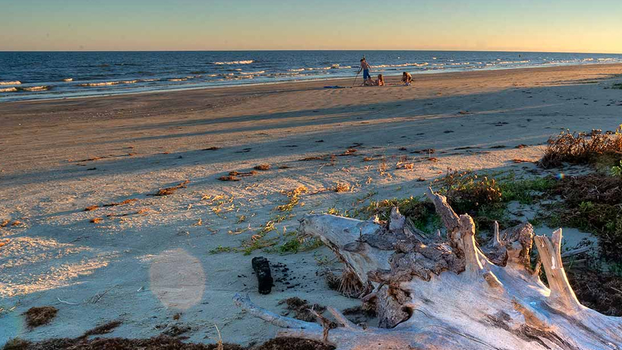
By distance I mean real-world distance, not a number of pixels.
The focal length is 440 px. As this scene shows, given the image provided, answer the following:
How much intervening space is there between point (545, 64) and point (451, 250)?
65.1 metres

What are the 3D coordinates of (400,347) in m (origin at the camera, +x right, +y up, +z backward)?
(0.47, -0.90, -2.30)

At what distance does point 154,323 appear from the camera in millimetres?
3413

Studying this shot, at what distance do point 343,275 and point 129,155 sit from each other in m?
7.22

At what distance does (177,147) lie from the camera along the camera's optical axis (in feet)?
33.1

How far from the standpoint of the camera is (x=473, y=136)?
963cm

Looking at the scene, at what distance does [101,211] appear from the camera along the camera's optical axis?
618cm

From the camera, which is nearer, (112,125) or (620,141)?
(620,141)

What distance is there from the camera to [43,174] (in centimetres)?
831

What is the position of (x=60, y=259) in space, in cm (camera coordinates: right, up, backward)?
(-257, -87, -476)

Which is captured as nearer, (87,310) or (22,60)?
(87,310)

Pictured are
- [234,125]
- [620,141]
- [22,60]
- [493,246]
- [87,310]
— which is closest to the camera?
[493,246]

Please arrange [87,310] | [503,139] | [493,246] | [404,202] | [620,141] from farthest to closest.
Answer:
[503,139]
[620,141]
[404,202]
[87,310]
[493,246]

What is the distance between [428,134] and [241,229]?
631cm

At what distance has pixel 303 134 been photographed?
36.2 ft

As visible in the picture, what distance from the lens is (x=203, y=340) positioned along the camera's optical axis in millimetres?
3161

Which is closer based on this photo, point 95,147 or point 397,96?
point 95,147

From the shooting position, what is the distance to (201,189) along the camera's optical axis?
6.86 meters

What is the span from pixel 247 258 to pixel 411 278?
2239 millimetres

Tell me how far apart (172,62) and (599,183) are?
252ft

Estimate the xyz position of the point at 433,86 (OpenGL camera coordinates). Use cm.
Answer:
(622, 450, -2223)

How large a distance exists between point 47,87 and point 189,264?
31.0 m

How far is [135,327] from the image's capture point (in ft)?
11.1
